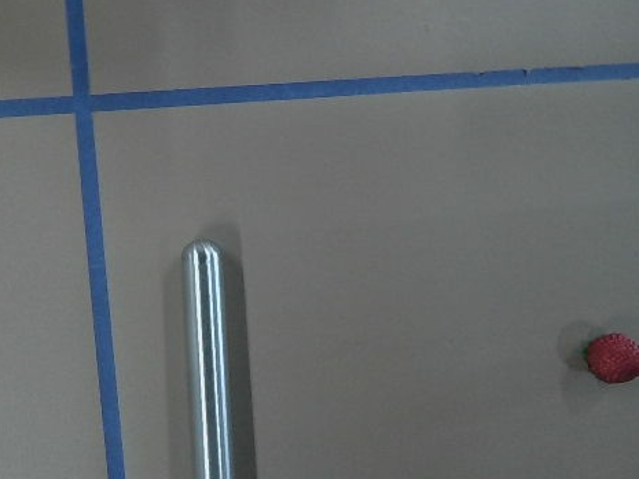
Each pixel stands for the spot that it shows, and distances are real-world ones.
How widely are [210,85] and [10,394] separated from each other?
0.21 metres

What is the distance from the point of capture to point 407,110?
39.0 centimetres

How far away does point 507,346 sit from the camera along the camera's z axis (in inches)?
15.72

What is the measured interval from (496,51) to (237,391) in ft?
0.85

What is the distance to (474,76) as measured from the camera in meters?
0.40

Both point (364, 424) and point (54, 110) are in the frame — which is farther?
point (364, 424)

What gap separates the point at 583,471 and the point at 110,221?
0.33 metres

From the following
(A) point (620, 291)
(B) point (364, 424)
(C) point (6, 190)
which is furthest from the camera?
(A) point (620, 291)

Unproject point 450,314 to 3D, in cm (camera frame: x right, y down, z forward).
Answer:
(7.9, 4.6, 39.4)

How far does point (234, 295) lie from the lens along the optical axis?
0.37 meters

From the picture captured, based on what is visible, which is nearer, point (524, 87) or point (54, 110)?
point (54, 110)

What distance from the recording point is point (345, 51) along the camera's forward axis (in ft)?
1.26

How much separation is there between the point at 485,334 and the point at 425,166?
109 mm

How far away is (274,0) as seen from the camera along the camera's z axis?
14.86 inches

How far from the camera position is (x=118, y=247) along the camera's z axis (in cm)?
36.2

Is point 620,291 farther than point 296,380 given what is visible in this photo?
Yes

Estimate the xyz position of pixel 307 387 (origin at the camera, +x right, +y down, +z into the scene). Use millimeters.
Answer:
(-7, 89, 379)

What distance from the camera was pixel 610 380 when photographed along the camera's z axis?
1.275 ft

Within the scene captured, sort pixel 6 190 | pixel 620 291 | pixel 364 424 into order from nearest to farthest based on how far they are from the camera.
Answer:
pixel 6 190, pixel 364 424, pixel 620 291

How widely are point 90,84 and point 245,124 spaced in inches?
3.57

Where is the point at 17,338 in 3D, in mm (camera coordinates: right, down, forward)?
(-172, 56, 353)

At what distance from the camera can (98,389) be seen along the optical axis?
0.36m

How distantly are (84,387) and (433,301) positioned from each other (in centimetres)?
21.3
